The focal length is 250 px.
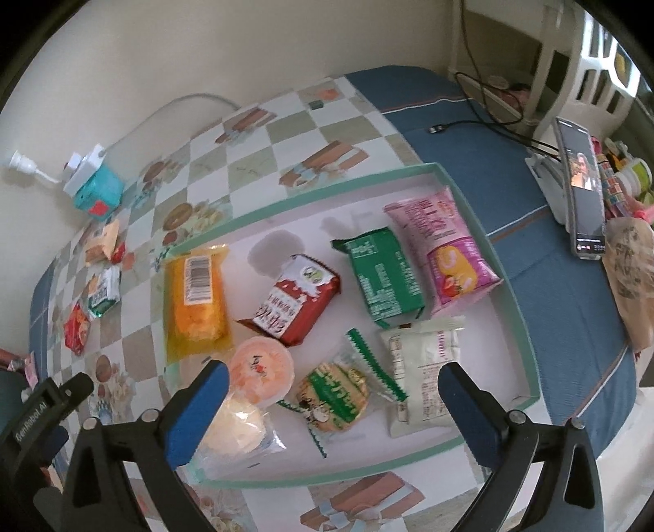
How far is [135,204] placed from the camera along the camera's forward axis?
1.028 feet

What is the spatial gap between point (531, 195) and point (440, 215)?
0.544 ft

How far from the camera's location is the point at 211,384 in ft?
0.282

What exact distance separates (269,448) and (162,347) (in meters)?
0.154

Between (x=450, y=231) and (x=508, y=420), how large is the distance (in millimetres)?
144

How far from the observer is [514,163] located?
9.08 inches

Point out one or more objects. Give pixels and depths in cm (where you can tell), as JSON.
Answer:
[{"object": "green pack", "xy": [384, 282], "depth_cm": 17.9}, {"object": "stand", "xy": [549, 183]}, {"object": "pink pack", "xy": [446, 246], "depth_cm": 16.8}, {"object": "green-rimmed white tray", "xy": [482, 237], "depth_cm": 17.7}, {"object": "paper bag", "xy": [630, 270]}, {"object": "red pack", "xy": [290, 311], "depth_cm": 18.2}]

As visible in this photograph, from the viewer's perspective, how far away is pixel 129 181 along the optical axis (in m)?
0.349

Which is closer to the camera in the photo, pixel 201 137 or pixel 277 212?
pixel 277 212

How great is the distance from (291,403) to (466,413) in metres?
0.134

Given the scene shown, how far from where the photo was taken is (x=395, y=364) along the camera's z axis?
0.167 m

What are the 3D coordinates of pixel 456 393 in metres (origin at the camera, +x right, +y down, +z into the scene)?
(0.049, 0.041, 0.084)

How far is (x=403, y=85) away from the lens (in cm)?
30.6

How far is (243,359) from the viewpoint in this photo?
163mm

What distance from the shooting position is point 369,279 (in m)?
0.181

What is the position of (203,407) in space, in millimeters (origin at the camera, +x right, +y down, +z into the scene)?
(-48, 45, 78)

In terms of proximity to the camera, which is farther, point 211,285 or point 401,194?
point 401,194

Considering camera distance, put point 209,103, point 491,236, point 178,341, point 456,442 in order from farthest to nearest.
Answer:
point 209,103
point 491,236
point 178,341
point 456,442
